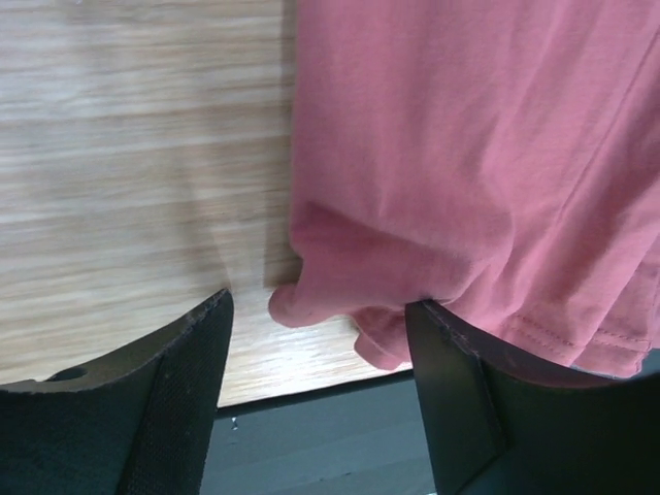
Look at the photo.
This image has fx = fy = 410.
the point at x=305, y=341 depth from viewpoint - 6.7 inches
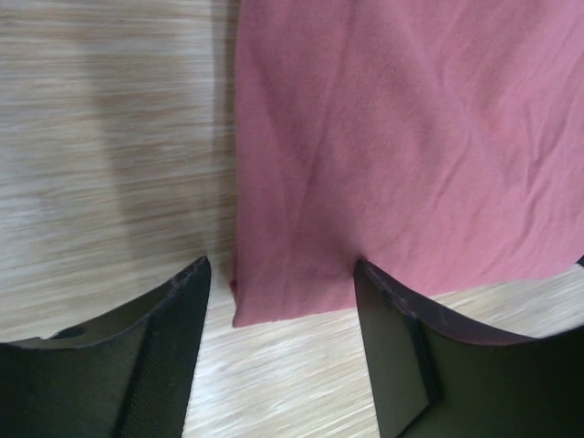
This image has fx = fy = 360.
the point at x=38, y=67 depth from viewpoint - 4.0 inches
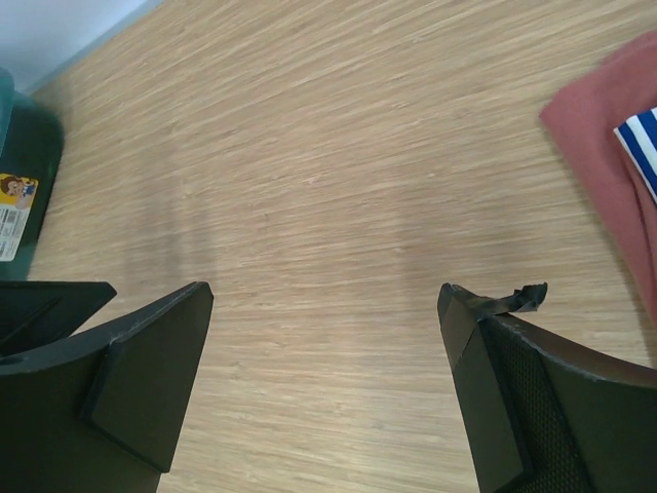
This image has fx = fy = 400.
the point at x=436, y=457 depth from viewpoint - 10.4 inches
